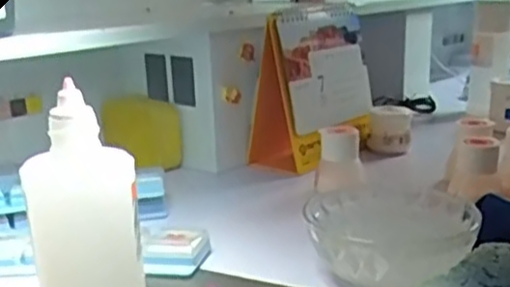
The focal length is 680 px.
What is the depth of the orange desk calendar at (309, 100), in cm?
77.8
